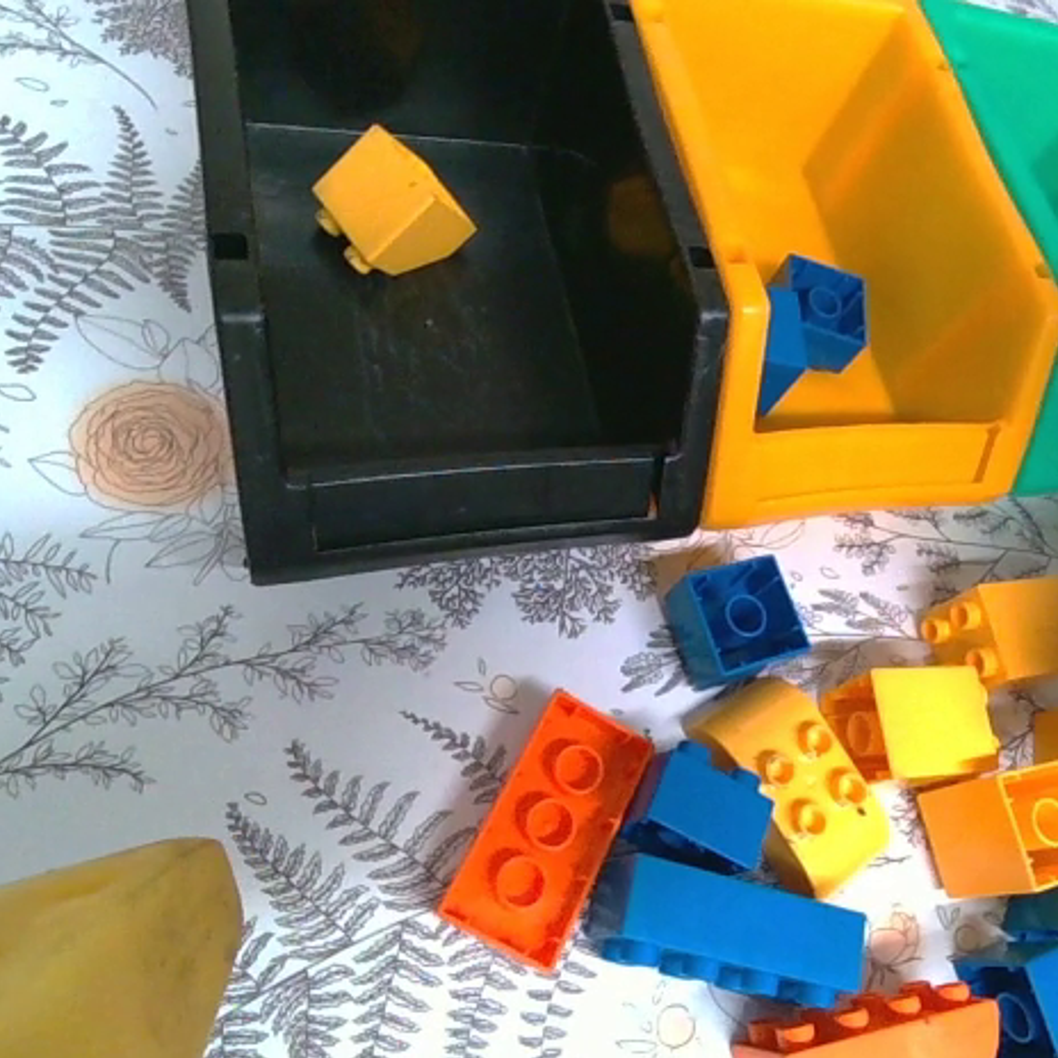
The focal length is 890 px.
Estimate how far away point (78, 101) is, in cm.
27.4
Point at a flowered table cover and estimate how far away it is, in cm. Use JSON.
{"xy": [121, 696], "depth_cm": 21.5}
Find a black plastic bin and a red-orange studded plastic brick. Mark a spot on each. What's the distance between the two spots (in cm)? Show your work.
Black plastic bin: pixel (511, 393), depth ≈ 28.5 cm
Red-orange studded plastic brick: pixel (518, 890), depth ≈ 22.1 cm
Gap across the image ≈ 13.6 cm
Depth gap = 28.5 - 22.1 = 6.4 cm
Total distance = sqrt(gap across the image^2 + depth gap^2) = sqrt(13.6^2 + 6.4^2) = 15.0 cm
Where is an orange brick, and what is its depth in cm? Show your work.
Location: (922, 1038)
Opposite edges: (749, 1038), (997, 1038)
Size in the image = 997 - 749 = 248 px
True size ≈ 6.4 cm
Distance from the camera = focal length * true size / size in the image = 890 * 6.4 / 248 = 23.0 cm
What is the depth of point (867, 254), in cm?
34.5
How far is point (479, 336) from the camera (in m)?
0.29
